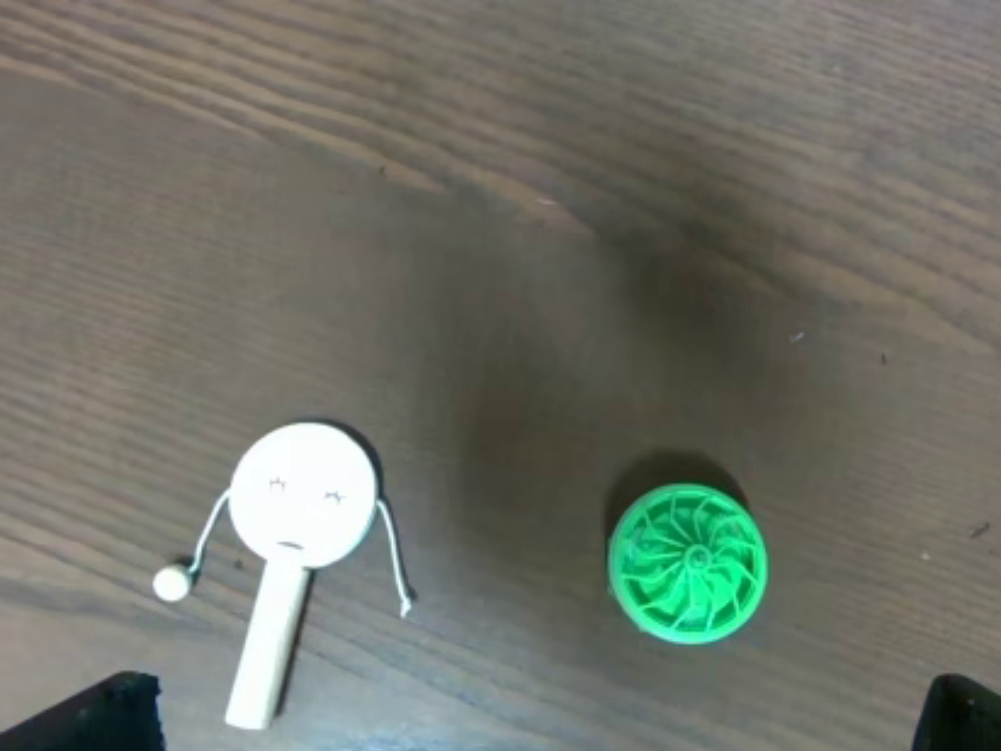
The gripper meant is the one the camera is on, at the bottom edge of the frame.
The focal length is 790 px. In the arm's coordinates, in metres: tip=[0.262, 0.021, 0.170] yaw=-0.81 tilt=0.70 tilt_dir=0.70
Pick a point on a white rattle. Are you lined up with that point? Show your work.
White rattle: at (304, 494)
Going straight down, the gripper lands at: (499, 665)
Offset right in the picture ≈ -0.068 m
Offset up in the picture ≈ 0.056 m
Picture right, in the arm's axes = (cos(yaw), sin(yaw)) = (cos(-0.81), sin(-0.81)) = (0.689, -0.724)
Picture up, in the arm's axes = (-sin(yaw), cos(yaw)) = (0.724, 0.689)
Move = offset right × picture right + offset up × picture up = -0.068 × (0.689, -0.724) + 0.056 × (0.724, 0.689) = (-0.006, 0.088) m
New position = tip + move = (0.262, 0.021) + (-0.006, 0.088) = (0.256, 0.109) m
Distance to move = √((-0.006)² + 0.088²) = 0.088 m
Lined up (within 0.02 m)? 0.088 ≥ 0.02, so no
